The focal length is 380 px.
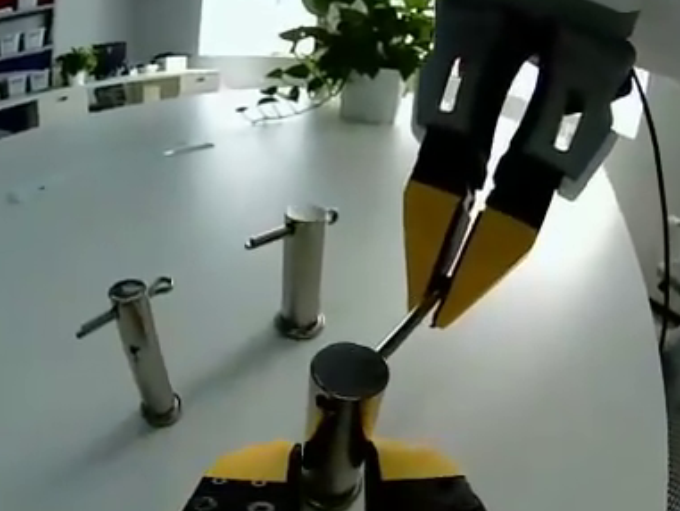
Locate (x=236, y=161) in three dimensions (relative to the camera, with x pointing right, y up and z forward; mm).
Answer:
(-126, 117, 444)

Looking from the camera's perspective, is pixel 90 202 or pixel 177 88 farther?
pixel 177 88

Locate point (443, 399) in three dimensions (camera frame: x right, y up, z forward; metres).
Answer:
(0.049, -0.066, 0.163)

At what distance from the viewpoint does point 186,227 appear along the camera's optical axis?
0.280 metres

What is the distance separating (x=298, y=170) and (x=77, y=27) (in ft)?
17.887

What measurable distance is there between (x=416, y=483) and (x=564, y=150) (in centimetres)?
11.2

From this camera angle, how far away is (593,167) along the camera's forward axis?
0.107 m

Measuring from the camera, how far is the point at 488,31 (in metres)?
0.116

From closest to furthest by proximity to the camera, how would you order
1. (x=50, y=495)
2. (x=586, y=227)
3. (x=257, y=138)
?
(x=50, y=495) → (x=586, y=227) → (x=257, y=138)

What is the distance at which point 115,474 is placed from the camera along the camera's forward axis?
0.105 meters

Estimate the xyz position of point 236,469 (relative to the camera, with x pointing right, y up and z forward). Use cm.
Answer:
(-2.7, -5.5, 8.4)

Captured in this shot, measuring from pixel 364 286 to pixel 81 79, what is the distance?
3422 millimetres

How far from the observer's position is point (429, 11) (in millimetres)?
687

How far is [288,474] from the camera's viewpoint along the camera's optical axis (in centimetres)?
8.4

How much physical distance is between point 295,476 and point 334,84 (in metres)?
0.742

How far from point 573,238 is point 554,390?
26.9 cm

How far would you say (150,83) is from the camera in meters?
3.009

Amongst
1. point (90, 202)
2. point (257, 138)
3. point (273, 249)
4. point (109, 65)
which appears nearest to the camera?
point (273, 249)

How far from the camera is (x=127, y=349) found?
11.1 cm

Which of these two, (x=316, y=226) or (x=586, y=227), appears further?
(x=586, y=227)

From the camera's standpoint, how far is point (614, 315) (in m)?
0.244

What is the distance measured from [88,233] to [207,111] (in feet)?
2.036

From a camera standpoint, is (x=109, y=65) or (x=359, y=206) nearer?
(x=359, y=206)
